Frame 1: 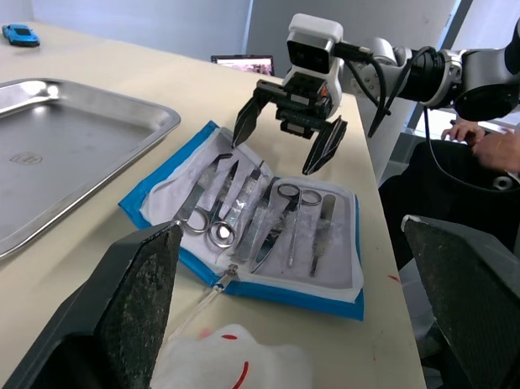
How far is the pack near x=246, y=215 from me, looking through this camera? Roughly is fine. 28cm.
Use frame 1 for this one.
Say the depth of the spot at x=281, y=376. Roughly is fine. 14cm.
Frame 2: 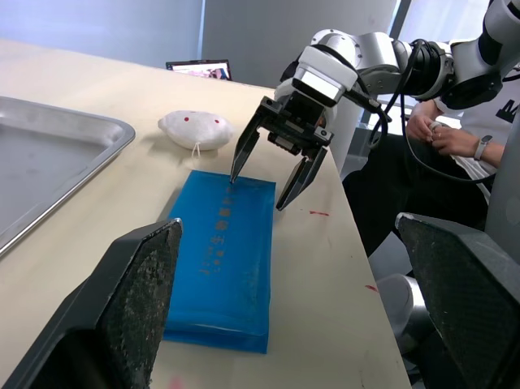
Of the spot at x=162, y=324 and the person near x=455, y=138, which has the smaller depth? The spot at x=162, y=324.
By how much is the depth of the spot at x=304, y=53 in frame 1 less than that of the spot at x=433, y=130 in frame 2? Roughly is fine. 65cm.
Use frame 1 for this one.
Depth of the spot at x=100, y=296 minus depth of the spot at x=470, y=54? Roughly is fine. -31cm.
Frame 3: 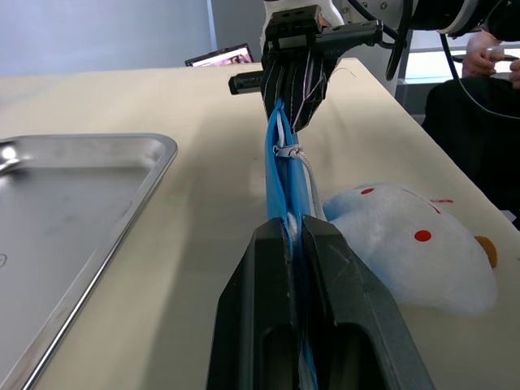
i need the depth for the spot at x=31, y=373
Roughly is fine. 14cm.
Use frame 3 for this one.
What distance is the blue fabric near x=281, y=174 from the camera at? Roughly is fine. 12cm.
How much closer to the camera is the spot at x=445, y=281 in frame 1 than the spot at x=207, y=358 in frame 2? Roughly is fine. 10cm.
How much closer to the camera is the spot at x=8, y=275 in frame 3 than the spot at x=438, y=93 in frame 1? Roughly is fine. 18cm.
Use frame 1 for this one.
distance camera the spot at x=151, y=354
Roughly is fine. 8cm.
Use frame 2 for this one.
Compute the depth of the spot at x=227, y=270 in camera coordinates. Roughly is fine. 20cm.
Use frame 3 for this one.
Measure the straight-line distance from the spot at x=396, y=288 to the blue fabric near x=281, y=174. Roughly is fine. 8cm.
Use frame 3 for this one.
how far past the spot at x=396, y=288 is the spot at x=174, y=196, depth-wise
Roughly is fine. 12cm.
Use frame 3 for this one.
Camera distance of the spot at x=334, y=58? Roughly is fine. 22cm.
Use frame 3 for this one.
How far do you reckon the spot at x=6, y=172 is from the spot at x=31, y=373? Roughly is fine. 26cm.
